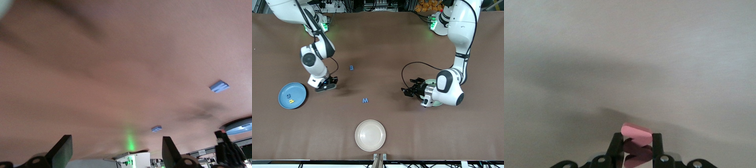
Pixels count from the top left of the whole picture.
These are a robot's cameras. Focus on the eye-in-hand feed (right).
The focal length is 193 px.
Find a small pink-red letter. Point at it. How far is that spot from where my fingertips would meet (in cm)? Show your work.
Where the fingertips would meet: pixel (637, 142), depth: about 16.4 cm
Small pink-red letter: pixel (636, 130), depth: about 14.6 cm
Ahead = object depth - fingertip depth = 14.6 - 16.4 = -1.8 cm
Right of the fingertips: about 0.0 cm
Down from the fingertips: about -1.6 cm
Total distance = sqrt(ahead^2 + right^2 + down^2) = sqrt((-1.8)^2 + 0.0^2 + (-1.6)^2) = 2.4 cm
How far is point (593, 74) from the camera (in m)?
0.207
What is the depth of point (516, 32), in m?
0.203
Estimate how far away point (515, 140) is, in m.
0.210
